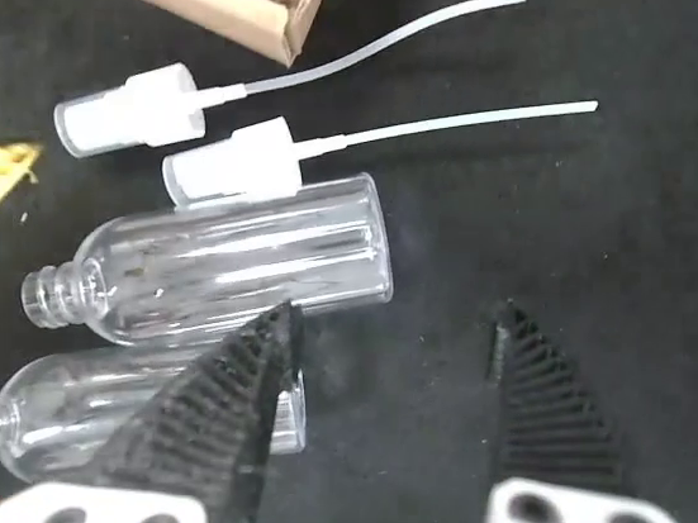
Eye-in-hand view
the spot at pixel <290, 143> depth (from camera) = 6.9 in
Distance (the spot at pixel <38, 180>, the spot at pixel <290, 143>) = 3.4 in
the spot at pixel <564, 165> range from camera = 7.9 in
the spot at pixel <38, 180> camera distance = 7.4 in
